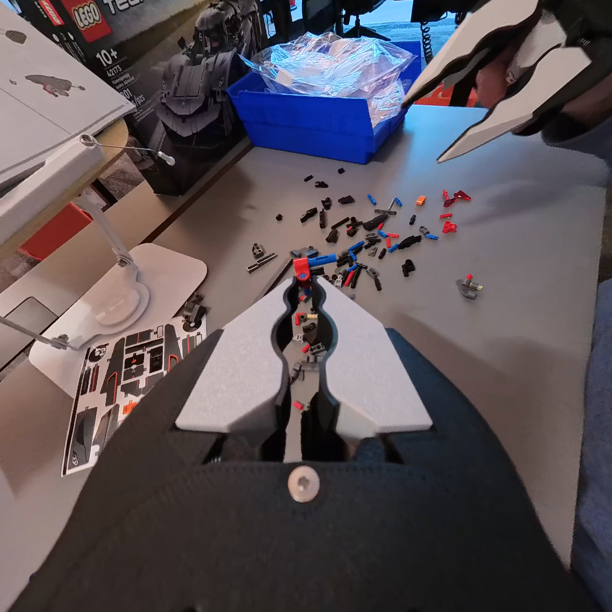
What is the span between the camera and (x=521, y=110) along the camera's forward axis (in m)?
0.190

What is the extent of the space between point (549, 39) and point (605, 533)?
1.153 ft

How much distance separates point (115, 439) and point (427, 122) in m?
0.639

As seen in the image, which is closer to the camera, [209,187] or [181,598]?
[181,598]

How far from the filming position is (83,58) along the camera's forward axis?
32.8 centimetres

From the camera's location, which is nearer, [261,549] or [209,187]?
[261,549]

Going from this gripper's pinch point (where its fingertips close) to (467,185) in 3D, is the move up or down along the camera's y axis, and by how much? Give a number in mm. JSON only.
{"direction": "up", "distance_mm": 164}

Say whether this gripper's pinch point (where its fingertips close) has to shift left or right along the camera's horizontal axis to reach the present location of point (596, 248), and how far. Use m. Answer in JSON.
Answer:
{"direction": "right", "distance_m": 0.332}

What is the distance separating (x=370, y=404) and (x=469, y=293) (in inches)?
10.56

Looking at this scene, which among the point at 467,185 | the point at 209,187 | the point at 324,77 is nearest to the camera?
the point at 467,185

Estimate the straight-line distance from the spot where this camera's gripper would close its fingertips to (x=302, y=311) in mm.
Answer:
166

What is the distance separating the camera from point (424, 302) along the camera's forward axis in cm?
29.4

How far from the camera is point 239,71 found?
0.513 meters

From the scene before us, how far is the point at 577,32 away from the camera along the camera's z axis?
0.578 ft

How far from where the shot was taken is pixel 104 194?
1667mm

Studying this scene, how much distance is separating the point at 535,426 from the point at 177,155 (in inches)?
24.33

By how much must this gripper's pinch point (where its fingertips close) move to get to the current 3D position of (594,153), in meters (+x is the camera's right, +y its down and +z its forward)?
(0.311, -0.149, 0.125)

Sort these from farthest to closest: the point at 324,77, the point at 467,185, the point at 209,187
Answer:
the point at 209,187, the point at 324,77, the point at 467,185

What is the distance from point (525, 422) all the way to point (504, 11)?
31.2 cm

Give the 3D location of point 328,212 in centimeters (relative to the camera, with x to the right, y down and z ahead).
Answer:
(3.6, -14.6, 40.3)

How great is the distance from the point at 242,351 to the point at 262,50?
65.0 centimetres

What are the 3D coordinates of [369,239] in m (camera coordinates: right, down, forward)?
(0.087, -0.092, 0.354)

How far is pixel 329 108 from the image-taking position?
0.395m

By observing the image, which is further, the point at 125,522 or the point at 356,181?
the point at 356,181

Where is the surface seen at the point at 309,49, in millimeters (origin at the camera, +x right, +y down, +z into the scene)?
(7, -482, 483)

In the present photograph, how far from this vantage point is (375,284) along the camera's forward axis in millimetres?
318

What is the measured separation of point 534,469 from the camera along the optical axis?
203mm
